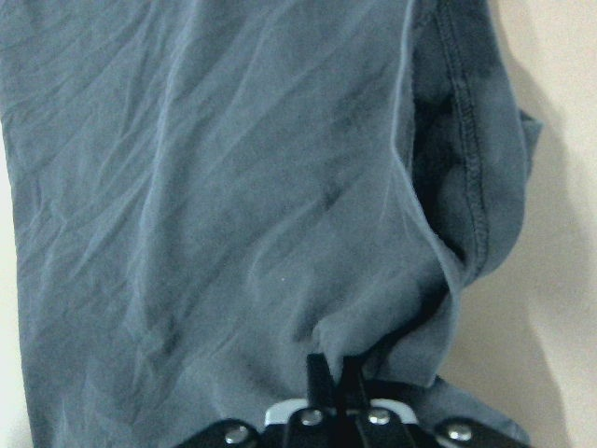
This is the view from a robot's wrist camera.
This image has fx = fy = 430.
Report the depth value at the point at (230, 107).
22.4 centimetres
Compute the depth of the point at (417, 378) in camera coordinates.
14.7 centimetres
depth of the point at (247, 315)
21.4 centimetres
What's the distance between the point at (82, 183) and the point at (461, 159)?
24.1 centimetres
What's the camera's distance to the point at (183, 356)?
23.2 centimetres
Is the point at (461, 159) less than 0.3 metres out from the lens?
yes
